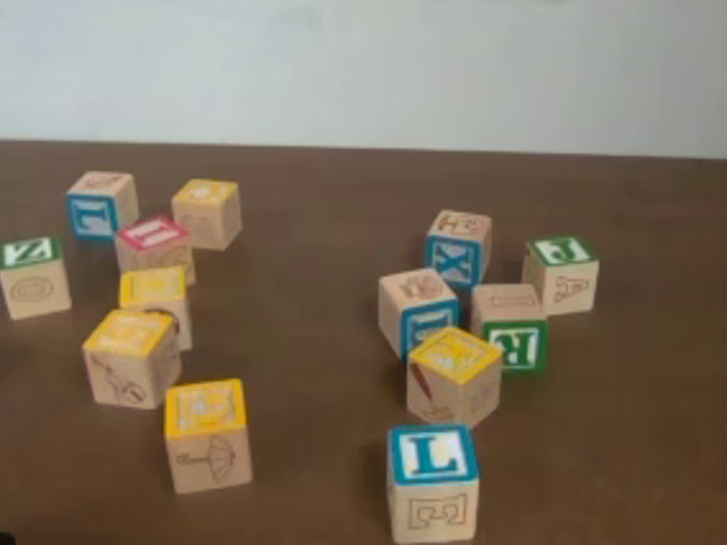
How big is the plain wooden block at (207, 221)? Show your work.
Physical size ≈ 4.2 cm
Opposite edges: (207, 180), (207, 249)
Size in pixels = 249 − 180 = 69 px
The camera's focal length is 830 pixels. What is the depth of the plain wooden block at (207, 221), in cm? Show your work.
Distance from the camera = focal length × physical size / size in pixels = 830 × 4.2 / 69 = 50.5 cm
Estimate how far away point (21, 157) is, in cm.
62.4
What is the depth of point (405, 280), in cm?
41.9
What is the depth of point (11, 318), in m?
0.439
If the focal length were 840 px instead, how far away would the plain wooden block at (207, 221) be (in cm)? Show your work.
Distance from the camera = focal length × physical size / size in pixels = 840 × 4.2 / 69 = 51.1 cm
